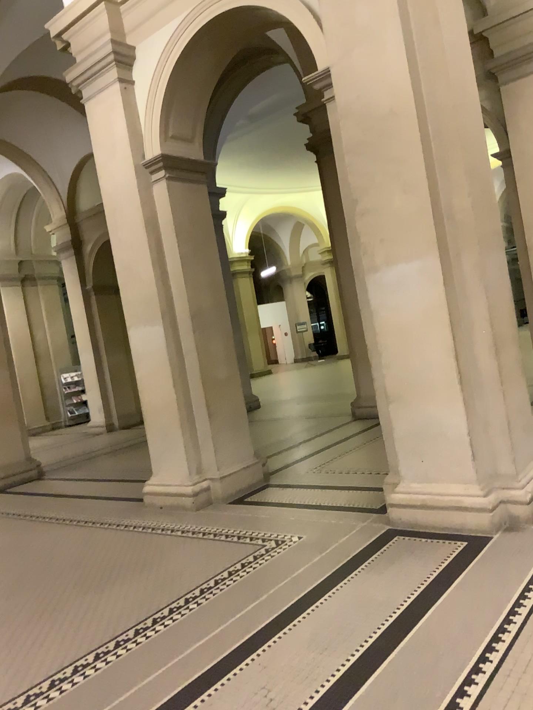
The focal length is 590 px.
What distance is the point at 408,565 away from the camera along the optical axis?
3348 millimetres

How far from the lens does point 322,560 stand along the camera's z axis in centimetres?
364

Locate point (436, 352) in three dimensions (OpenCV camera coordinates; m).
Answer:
(1.09, 0.03, 3.79)

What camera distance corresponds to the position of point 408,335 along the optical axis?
3.90 m

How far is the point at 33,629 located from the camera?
3354 mm

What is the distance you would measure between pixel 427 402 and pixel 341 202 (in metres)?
1.49

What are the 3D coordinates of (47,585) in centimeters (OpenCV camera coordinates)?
(-148, 162, 403)

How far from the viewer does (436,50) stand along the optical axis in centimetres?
382

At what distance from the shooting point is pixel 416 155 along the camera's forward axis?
3717mm

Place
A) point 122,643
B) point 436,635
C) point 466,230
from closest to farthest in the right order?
point 436,635
point 122,643
point 466,230

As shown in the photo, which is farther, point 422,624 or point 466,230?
point 466,230

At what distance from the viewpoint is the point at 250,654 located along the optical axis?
2.70 meters

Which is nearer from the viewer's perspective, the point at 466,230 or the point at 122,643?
the point at 122,643

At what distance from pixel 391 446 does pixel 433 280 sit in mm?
1186

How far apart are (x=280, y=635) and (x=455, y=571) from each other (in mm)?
1022

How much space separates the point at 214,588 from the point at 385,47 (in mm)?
3514

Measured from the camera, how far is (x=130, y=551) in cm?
442

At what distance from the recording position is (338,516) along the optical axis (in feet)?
14.5

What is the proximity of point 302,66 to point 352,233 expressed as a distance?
4.30 ft

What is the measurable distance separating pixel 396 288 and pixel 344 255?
1.88 feet

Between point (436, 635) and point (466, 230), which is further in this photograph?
point (466, 230)

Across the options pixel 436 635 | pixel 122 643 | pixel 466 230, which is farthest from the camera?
pixel 466 230

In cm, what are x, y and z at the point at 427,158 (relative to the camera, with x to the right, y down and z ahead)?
(102, -119, 373)
